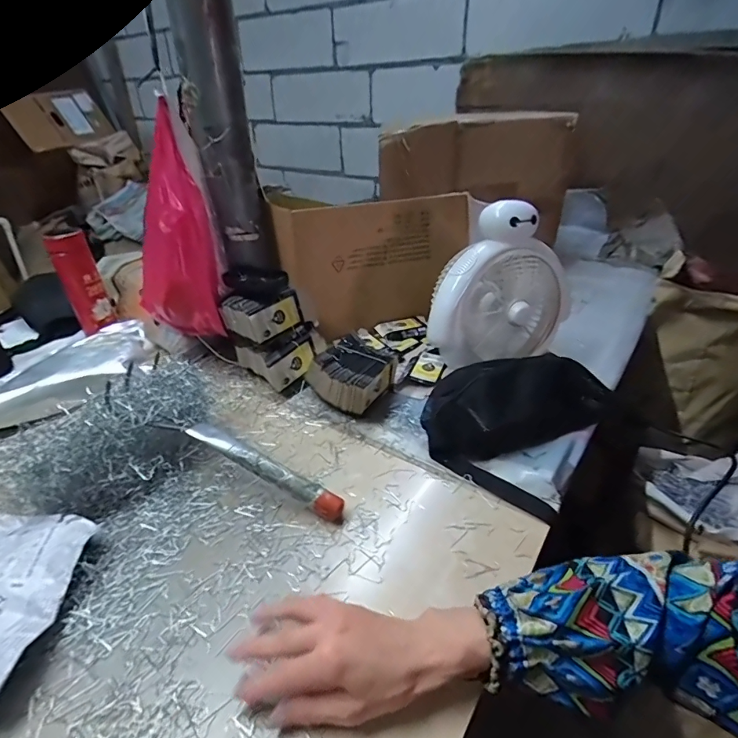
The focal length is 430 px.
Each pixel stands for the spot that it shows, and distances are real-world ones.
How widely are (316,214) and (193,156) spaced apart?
7.81 inches

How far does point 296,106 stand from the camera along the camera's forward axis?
206.9 centimetres

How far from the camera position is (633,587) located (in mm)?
312

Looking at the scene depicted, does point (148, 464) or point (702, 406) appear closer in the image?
point (148, 464)

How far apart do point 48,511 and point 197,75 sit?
0.596 metres

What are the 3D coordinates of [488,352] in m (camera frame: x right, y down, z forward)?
(0.206, -0.029, 0.743)

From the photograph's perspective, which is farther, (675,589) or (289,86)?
(289,86)

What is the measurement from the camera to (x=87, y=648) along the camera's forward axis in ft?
1.242

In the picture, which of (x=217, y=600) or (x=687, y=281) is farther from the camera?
(x=687, y=281)

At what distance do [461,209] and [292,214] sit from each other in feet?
1.111

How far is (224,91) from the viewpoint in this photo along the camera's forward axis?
62.5 centimetres

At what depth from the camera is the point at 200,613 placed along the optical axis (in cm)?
40.3

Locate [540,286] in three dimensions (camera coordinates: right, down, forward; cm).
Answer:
(28.2, -13.6, 70.8)

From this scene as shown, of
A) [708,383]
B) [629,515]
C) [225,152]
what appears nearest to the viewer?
[225,152]

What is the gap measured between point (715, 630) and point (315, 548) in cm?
33.6

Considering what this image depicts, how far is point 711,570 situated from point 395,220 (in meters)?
0.654

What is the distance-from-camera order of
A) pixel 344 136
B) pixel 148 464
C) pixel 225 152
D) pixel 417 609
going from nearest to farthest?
pixel 417 609 < pixel 148 464 < pixel 225 152 < pixel 344 136

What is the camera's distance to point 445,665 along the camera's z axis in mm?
317

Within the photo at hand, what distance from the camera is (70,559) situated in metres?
0.416

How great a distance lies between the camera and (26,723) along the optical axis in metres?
0.335

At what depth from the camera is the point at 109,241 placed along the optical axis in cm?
226.5

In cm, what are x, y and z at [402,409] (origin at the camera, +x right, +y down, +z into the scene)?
(5.0, 5.9, 63.4)

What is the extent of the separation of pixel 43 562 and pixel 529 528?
0.498 metres
